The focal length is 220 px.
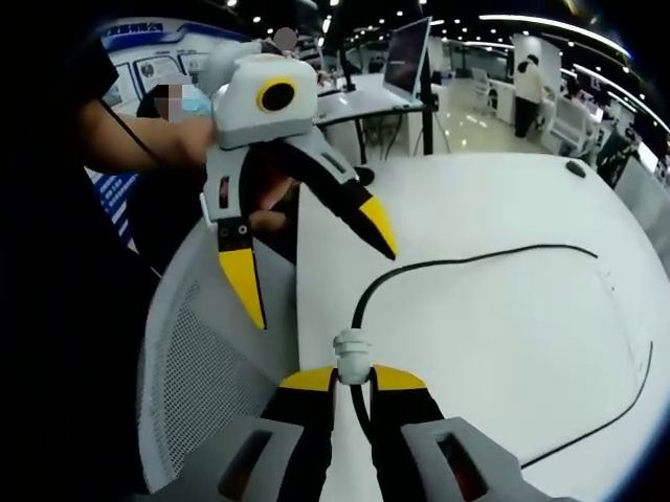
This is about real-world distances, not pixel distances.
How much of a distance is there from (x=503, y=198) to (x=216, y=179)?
51.0 cm

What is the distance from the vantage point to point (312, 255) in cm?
37.1

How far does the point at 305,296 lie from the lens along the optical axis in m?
0.323

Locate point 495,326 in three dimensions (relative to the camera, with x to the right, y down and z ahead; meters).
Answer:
(0.201, 0.090, 0.236)

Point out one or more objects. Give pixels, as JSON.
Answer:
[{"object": "grey mesh chair", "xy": [200, 378]}, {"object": "cable", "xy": [471, 258]}]

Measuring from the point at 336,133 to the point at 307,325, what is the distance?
1651 millimetres

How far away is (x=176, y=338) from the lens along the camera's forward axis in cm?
18.0

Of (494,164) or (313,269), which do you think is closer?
(313,269)

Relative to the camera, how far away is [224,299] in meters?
0.251

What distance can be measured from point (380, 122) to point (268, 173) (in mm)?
2553

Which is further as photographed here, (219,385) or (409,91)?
(409,91)

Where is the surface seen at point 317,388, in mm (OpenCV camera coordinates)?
(-11, 53, 79)

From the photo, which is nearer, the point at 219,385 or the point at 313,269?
the point at 219,385

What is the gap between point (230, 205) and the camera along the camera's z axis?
0.412ft

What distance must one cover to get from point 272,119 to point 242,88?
1.36 inches

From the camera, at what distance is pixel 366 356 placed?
11.7 cm

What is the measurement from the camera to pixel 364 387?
22.8 cm

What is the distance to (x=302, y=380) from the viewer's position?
0.276 ft
